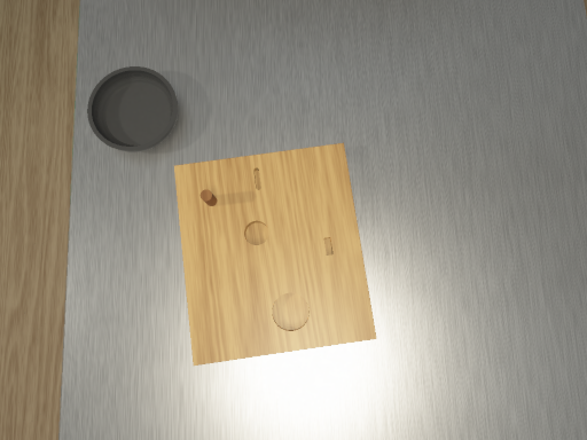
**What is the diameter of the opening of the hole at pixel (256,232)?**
about 2.1 cm

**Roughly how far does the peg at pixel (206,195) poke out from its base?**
about 2.3 cm

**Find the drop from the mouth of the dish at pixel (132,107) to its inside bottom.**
about 1.4 cm

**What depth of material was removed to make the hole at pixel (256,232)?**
about 1.0 cm

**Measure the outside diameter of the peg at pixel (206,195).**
about 1.0 cm

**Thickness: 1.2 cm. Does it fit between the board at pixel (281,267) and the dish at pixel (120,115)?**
yes

